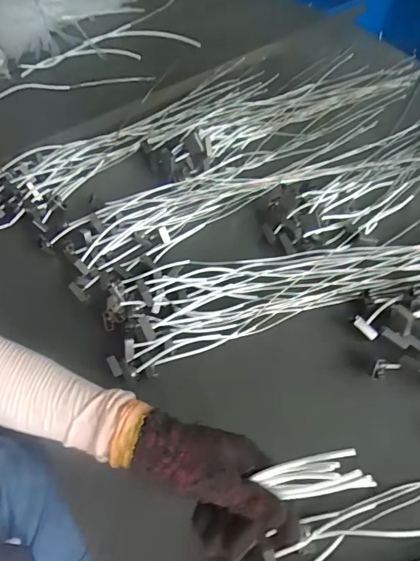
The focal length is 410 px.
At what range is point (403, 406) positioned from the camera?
52.2cm

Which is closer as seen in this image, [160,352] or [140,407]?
[140,407]

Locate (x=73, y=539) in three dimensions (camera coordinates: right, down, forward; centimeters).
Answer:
(-17.2, 32.5, 48.0)

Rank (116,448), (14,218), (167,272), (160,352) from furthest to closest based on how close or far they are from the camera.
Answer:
(14,218), (167,272), (160,352), (116,448)

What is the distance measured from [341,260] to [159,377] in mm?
317

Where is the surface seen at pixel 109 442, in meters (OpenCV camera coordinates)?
(-0.088, 0.141, 0.342)

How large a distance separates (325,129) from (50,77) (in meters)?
0.573

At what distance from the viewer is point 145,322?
545mm

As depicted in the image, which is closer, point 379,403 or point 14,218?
point 379,403

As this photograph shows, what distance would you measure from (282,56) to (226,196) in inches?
18.77

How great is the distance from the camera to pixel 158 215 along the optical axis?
63.2 cm

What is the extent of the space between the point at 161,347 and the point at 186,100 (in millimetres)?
560

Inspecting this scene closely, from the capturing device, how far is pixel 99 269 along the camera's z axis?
60.8 cm

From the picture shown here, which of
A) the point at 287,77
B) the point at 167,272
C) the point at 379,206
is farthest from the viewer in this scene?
the point at 287,77

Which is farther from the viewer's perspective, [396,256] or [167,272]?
[396,256]

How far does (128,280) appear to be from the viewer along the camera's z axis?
0.578 m

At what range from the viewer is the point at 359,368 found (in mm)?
544

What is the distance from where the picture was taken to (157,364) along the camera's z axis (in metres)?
0.525

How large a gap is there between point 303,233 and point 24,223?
1.433 feet

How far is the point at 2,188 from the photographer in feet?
2.146

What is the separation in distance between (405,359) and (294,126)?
50.9 centimetres

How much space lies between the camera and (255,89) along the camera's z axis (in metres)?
0.933

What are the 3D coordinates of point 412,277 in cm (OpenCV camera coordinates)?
(29.1, -0.2, 63.5)
